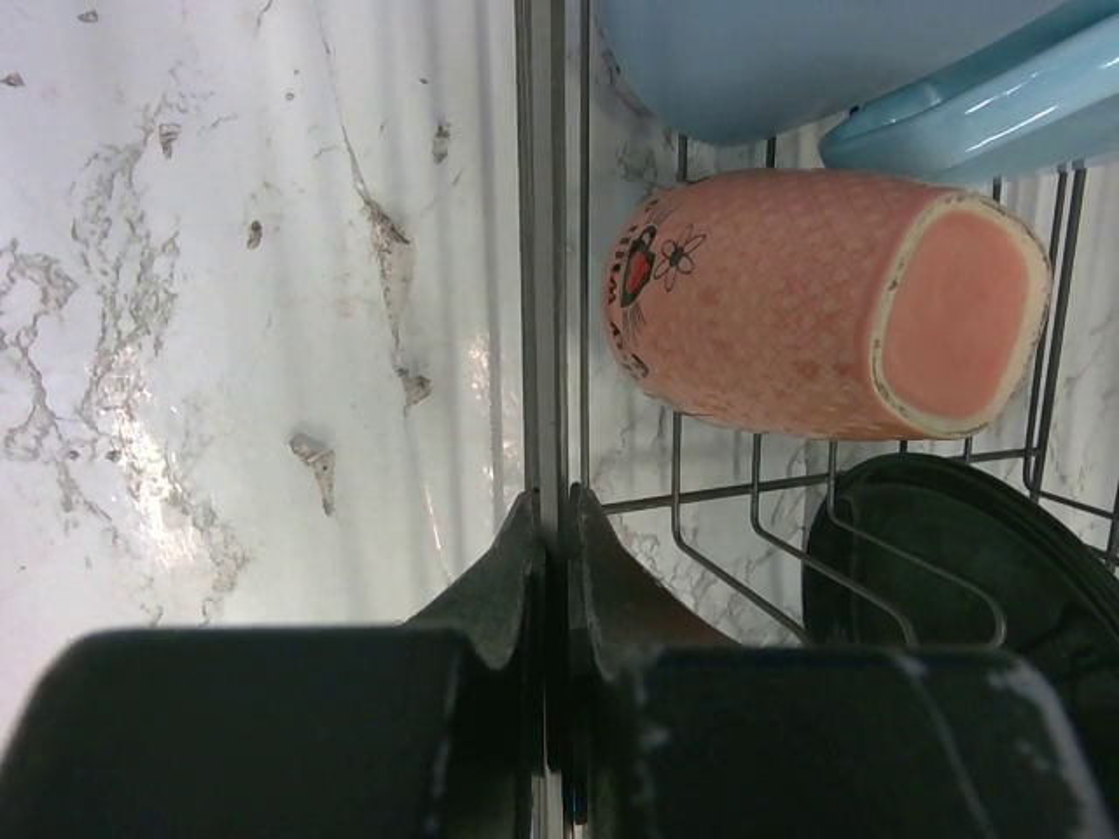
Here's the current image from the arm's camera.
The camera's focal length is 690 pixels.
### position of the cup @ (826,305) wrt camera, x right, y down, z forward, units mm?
(47, -21, 125)

